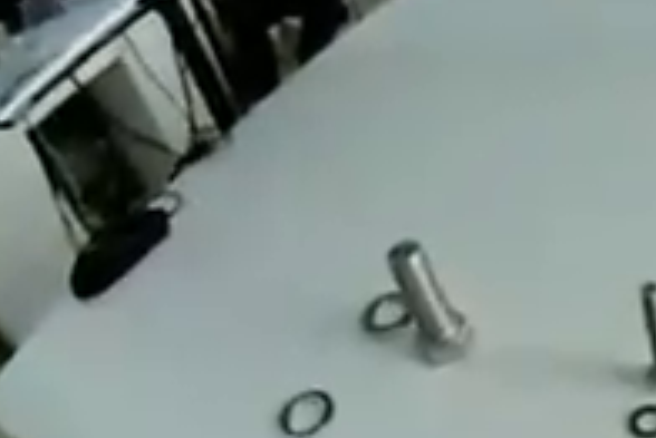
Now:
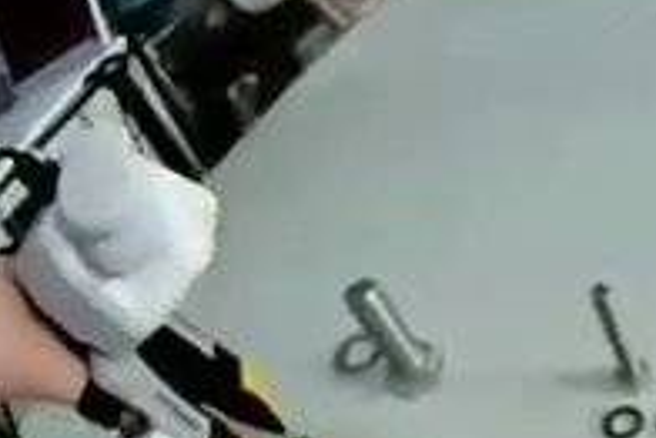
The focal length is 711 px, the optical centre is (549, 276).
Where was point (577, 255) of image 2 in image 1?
[614, 247]
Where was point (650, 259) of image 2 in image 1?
out of view
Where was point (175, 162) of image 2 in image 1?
[213, 96]
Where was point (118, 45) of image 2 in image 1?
out of view
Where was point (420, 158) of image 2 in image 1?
[468, 128]
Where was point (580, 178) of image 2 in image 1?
[630, 172]
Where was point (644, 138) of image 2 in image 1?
out of view
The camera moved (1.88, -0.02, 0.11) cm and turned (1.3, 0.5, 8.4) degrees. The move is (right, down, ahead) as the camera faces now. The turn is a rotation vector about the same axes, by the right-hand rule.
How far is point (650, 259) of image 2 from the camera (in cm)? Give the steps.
Match in image 1: out of view, so can't triangulate
Estimated depth ≈ 37.7 cm
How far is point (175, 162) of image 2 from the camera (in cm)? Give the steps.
Match in image 1: (213, 96)
Lens distortion: too large to triangulate
Estimated depth ≈ 88.8 cm
